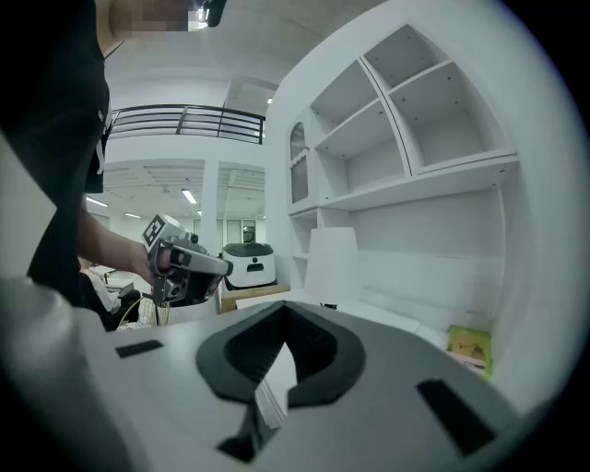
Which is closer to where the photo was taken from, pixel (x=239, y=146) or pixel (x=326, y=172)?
pixel (x=326, y=172)

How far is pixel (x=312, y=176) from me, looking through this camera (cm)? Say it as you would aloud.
sixty-six centimetres

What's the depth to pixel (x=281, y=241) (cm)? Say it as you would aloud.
one hundred fifty-five centimetres

